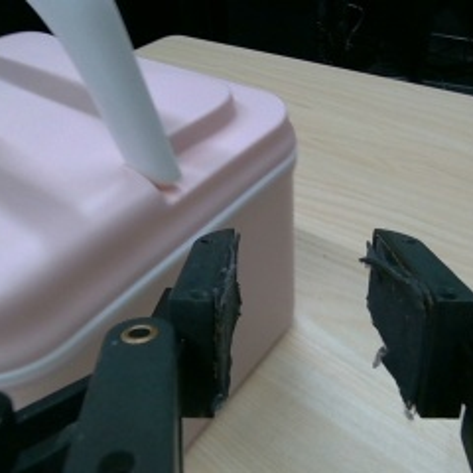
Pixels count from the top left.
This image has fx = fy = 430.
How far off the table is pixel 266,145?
5.5 in
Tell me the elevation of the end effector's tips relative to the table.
5.8 in
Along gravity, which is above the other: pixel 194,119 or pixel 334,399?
Pixel 194,119
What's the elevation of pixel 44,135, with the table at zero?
6.1 in
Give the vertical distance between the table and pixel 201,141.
5.8 in
